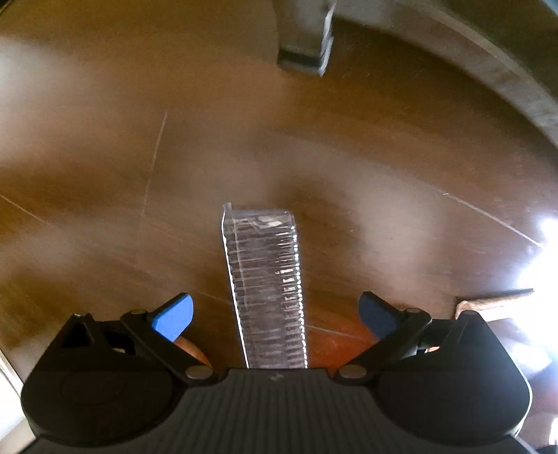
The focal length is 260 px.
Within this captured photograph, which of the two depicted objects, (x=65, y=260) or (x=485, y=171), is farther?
(x=65, y=260)

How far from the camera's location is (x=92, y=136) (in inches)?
8.01

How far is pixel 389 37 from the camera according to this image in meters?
0.160

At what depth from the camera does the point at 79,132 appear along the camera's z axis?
0.204 m

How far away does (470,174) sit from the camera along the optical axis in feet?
0.587

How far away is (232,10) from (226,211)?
0.182 meters

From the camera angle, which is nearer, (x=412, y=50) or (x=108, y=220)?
(x=412, y=50)

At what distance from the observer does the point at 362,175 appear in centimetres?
19.1

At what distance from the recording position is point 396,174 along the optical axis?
7.39 inches

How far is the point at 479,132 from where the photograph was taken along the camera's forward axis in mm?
169

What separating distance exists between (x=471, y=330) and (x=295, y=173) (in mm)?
159

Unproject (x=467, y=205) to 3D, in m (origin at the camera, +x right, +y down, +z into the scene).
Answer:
(0.168, -0.024, 0.185)

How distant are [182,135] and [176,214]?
2.61 inches

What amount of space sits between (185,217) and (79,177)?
138mm

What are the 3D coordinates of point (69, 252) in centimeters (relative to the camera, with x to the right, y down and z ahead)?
(-24.2, 2.3, 23.6)

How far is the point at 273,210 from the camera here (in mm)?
200

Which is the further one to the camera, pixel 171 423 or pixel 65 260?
pixel 65 260

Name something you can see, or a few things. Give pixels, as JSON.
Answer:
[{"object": "tray", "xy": [269, 279]}]
